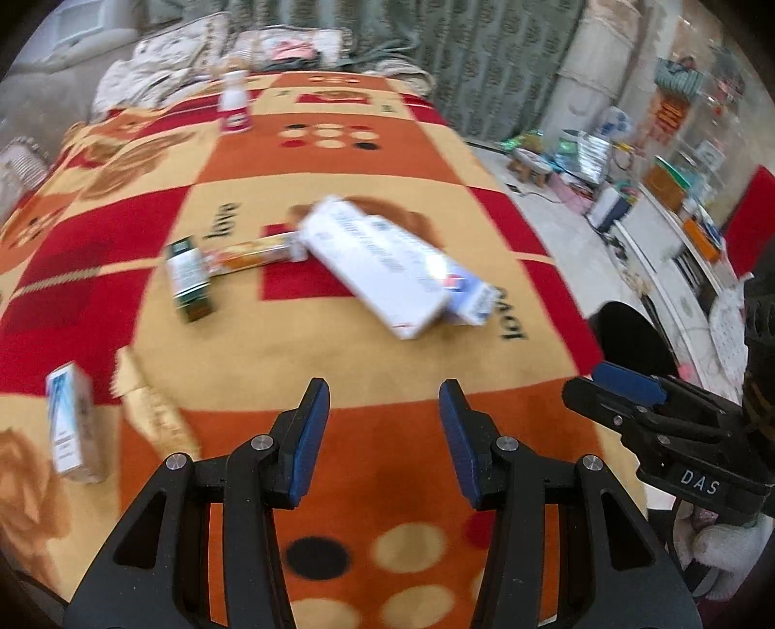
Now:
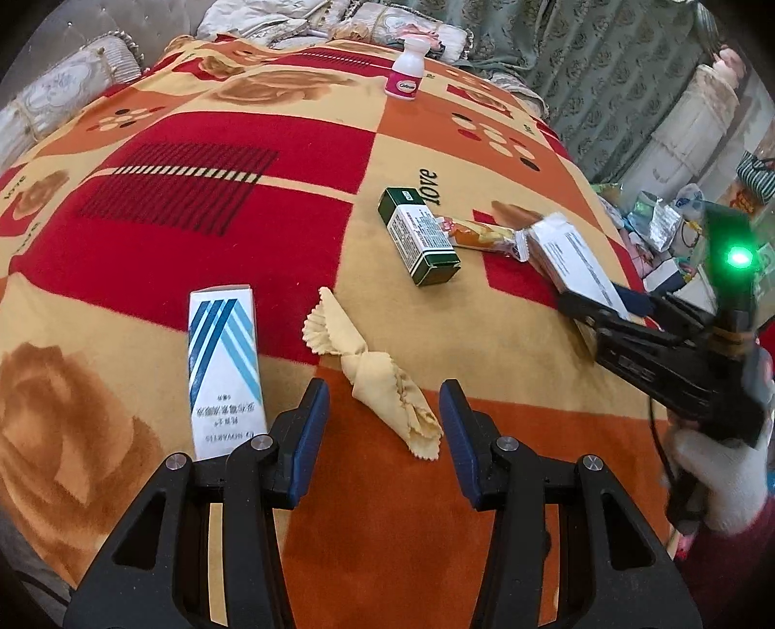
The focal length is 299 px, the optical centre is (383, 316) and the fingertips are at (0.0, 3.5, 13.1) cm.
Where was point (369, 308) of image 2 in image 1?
[154, 354]
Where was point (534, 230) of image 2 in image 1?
[305, 226]
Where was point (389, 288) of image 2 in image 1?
[169, 333]
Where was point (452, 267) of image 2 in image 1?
[198, 301]
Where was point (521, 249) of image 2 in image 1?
[296, 250]
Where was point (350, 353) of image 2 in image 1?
[126, 393]
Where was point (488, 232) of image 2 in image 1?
[254, 248]
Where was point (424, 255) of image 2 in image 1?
[176, 298]
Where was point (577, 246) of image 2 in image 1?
[346, 223]
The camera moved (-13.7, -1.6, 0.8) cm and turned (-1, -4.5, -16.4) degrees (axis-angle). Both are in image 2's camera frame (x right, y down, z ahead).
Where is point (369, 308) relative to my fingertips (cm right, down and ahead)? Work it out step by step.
In image 1: (154, 354)
Lens distortion: too large to triangulate
Depth by eye ≈ 16.1 cm
Right of the camera = (x − centre x) × depth / focal length = (369 − 383) × 16.1 / 299 = -0.8 cm
Down from the camera = (y − centre y) × depth / focal length = (308 − 316) × 16.1 / 299 = -0.4 cm
From the fingertips = (right, down, depth) − fingertips = (-0.8, -0.4, 16.1) − (0.0, 3.5, 13.1) = (-0.8, -3.9, 3.0) cm
Between the fingers? no
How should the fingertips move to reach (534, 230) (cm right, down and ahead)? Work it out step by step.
In image 1: (305, 226)
Lens distortion: too large to triangulate
Depth by eye ≈ 20.5 cm
Right of the camera ≈ 11.8 cm
Down from the camera ≈ -6.8 cm
From the fingertips = (right, down, depth) − fingertips = (11.8, -6.8, 20.5) − (0.0, 3.5, 13.1) = (11.8, -10.3, 7.4) cm
Between the fingers? no
